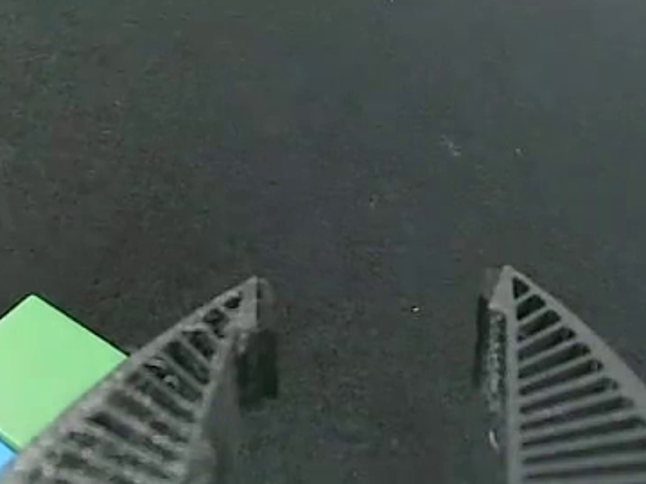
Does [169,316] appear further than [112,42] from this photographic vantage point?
No

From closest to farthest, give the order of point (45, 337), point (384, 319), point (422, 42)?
point (45, 337), point (384, 319), point (422, 42)

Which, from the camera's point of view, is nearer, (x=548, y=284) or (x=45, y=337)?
(x=45, y=337)

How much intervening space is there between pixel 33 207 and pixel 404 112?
13.3 cm

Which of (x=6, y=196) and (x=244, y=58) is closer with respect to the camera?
(x=6, y=196)

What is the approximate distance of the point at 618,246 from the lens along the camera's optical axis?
0.266 metres

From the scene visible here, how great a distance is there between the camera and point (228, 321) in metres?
0.124

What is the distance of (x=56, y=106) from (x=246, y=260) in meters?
0.089

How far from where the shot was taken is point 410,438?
0.213m

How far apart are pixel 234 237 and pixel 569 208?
0.375 ft

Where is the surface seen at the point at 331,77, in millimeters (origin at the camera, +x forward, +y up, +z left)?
(302, 62, -3)

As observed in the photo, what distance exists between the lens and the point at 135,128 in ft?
0.882

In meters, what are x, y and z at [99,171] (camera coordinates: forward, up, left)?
(0.255, 0.022, 0.070)

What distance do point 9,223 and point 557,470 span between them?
18.7cm

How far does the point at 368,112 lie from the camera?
0.292 metres

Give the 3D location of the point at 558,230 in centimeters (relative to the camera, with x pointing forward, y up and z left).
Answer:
(26.7, 0.4, -7.8)

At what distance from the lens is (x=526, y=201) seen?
0.274 metres

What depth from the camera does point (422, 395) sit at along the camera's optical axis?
222 mm

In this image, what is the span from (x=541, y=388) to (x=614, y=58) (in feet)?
0.876

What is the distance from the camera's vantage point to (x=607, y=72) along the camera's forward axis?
33.0 centimetres

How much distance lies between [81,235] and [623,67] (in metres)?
0.230

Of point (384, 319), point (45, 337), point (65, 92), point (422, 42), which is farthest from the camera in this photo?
point (422, 42)

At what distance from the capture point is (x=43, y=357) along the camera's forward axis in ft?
0.675
